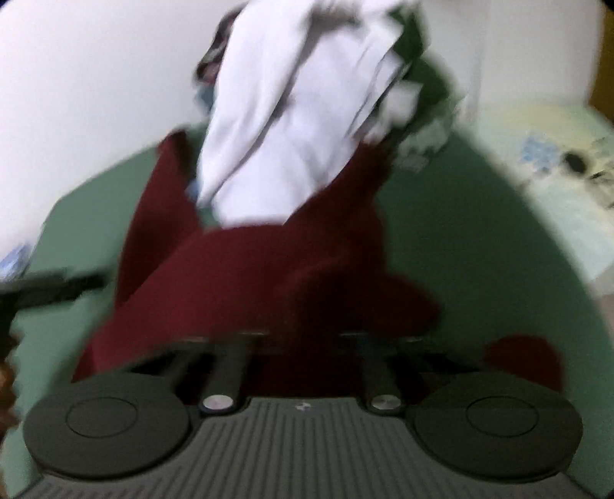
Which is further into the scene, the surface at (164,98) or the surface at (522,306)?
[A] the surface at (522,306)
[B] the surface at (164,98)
B
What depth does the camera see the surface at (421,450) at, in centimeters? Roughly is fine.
4 cm
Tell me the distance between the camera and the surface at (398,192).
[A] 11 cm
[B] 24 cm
B
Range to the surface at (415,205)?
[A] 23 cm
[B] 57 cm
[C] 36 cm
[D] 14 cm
A
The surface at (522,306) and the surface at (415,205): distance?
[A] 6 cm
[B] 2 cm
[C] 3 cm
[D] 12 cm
D
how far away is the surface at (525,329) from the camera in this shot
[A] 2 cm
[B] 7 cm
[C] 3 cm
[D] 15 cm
D
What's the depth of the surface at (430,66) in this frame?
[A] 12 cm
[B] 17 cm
B
